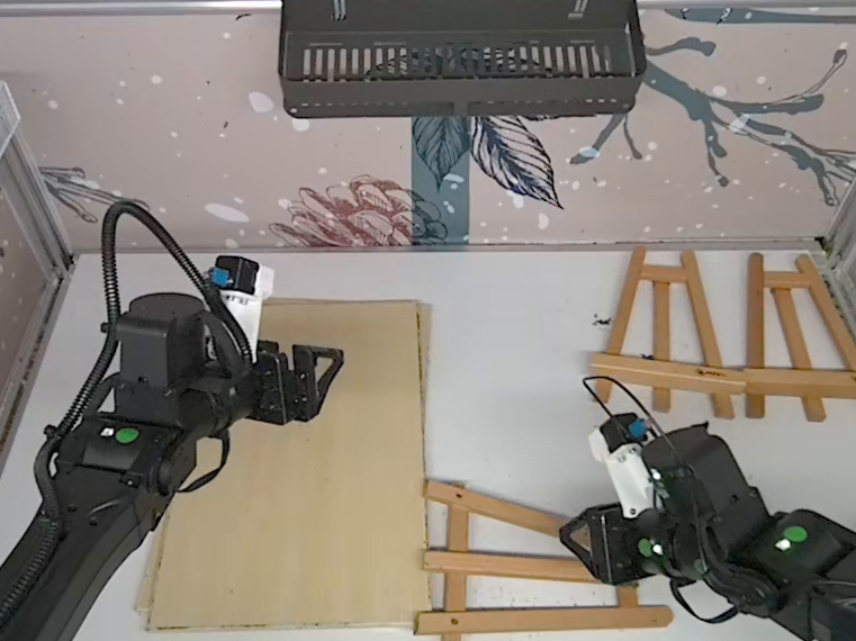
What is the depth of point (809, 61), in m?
1.041
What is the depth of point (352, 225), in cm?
124.4
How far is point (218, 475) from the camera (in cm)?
69.5
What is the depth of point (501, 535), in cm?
93.4
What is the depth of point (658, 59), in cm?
104.1
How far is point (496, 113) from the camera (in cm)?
111.2
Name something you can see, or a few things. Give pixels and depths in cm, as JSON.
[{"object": "black hanging basket", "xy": [580, 55], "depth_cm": 95.3}]
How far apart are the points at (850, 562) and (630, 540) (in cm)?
19.4
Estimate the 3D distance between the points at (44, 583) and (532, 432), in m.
0.656
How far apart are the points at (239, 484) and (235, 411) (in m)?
0.290
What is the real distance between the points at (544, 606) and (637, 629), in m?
0.099
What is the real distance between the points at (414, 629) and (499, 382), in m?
0.348
